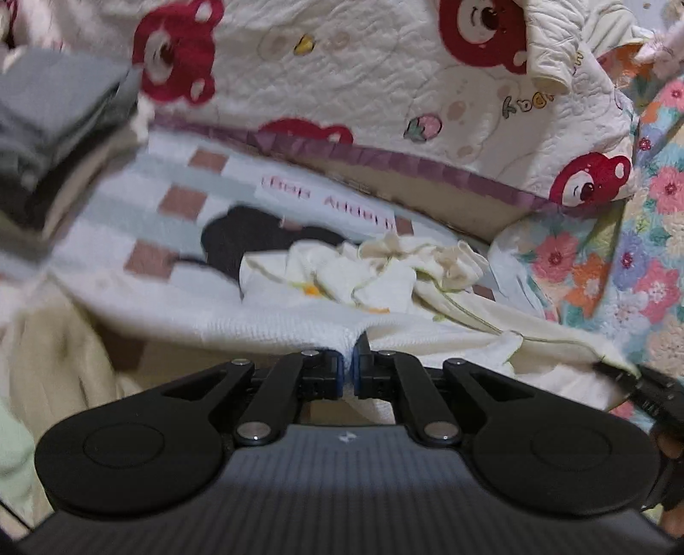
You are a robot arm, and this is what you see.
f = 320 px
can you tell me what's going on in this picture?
a black gripper is holding up part of a white cloth over a bed, with folded clothes and colorful patterned bedding around it.

Of the bear-print quilt @ (342,77) and point (334,182), which one is farther from the camera?
point (334,182)

How much farther from the camera is the point @ (180,201) than point (543,451) (cm)?
about 40.6 centimetres

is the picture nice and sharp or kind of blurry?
it's a bit soft and grainy, with some blur in places.

